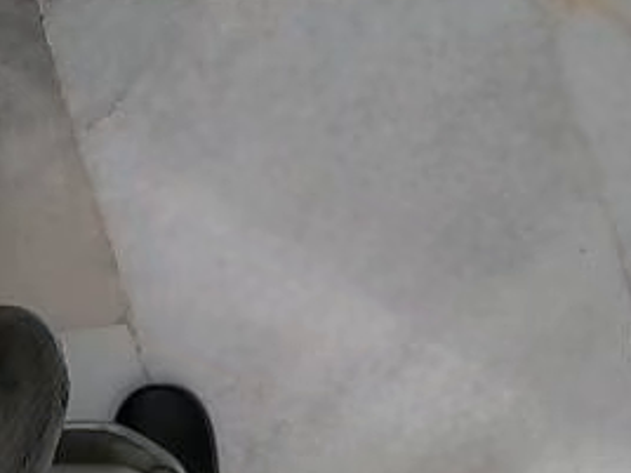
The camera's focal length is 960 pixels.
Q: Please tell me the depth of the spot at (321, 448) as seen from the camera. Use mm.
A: 609mm
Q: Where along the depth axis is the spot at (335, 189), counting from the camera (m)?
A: 0.622m
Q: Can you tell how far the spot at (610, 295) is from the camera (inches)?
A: 25.1in
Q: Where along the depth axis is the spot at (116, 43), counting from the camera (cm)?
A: 61.4cm
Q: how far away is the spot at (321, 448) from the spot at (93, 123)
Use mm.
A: 257mm
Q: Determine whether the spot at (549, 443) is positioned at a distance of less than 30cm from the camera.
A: no
